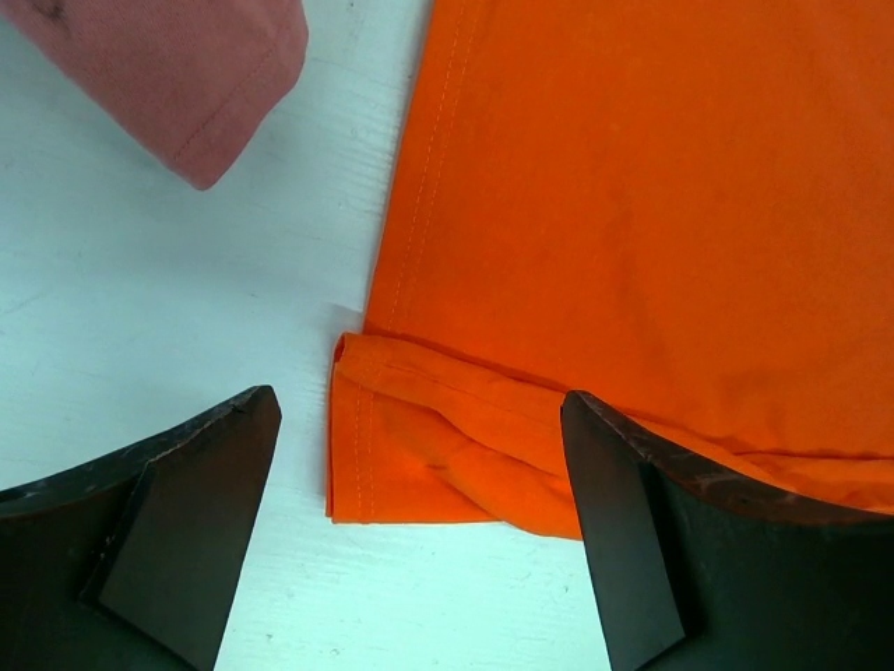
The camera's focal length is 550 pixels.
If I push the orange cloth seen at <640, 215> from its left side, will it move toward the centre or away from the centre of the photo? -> Away from the centre
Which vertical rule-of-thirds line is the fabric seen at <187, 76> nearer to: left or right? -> Left
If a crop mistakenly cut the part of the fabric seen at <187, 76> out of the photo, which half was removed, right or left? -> Left
